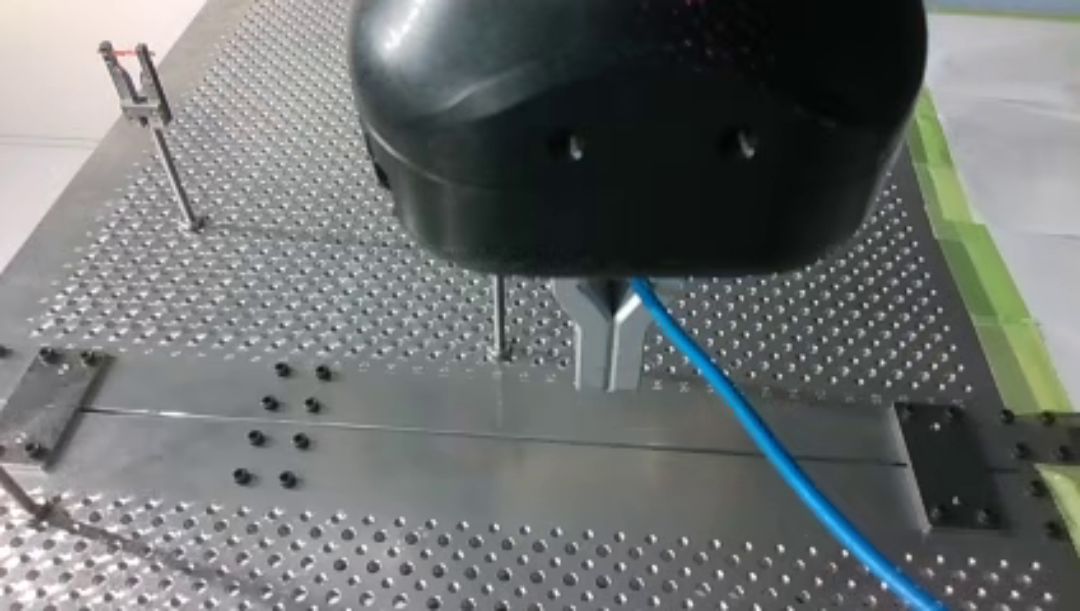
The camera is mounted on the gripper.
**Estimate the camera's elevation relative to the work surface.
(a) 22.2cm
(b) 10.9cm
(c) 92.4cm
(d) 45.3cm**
(d) 45.3cm

